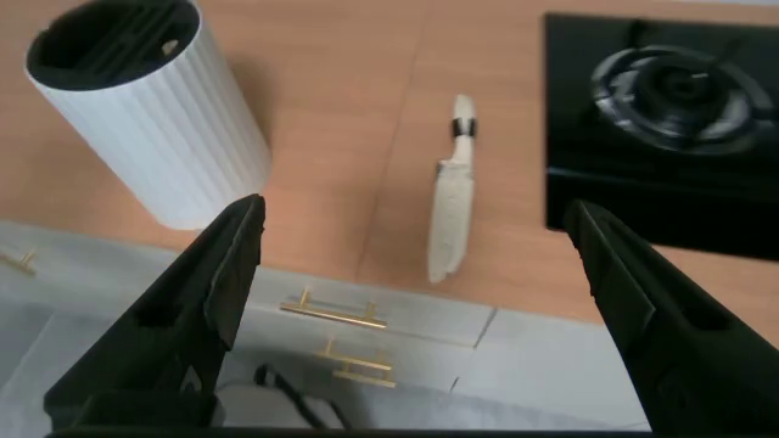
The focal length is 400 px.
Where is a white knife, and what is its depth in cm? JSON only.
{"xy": [450, 220], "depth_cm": 43.7}
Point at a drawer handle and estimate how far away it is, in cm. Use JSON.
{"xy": [366, 318], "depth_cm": 54.2}
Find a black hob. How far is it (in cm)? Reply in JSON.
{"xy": [663, 85], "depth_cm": 51.8}
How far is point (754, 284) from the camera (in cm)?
41.0
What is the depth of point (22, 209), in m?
0.485
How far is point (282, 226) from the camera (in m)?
0.454
